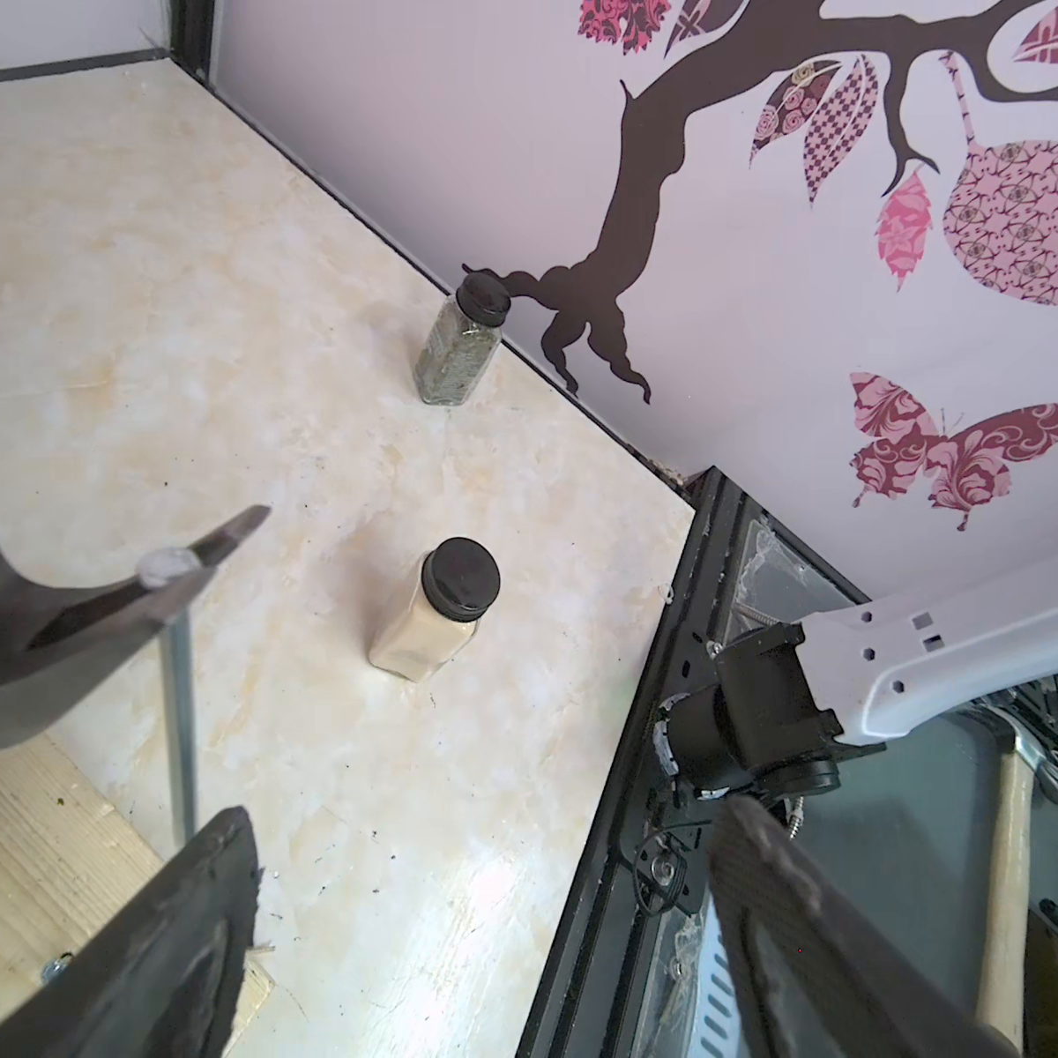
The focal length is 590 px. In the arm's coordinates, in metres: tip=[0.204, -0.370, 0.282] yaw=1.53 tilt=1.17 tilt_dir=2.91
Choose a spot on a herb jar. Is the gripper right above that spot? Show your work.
Herb jar: at (461, 345)
Where the gripper would land: (250, 946)
Error right in the picture: about 0.068 m
Error up in the picture: about 0.369 m
Picture right, in the arm's axes = (cos(yaw), sin(yaw)) = (cos(1.53), sin(1.53)) = (0.041, 0.999)
Picture up, in the arm's axes = (-sin(yaw), cos(yaw)) = (-0.999, 0.041)
Move = error right * picture right + error up * picture up = 0.068 * (0.041, 0.999) + 0.369 * (-0.999, 0.041) = (-0.366, 0.083) m
New position = tip + move = (0.204, -0.370) + (-0.366, 0.083) = (-0.162, -0.287) m
Length of the move = sqrt((-0.366)^2 + 0.083^2) = 0.375 m
Lined up (within 0.02 m)? 0.375 >= 0.02, so no
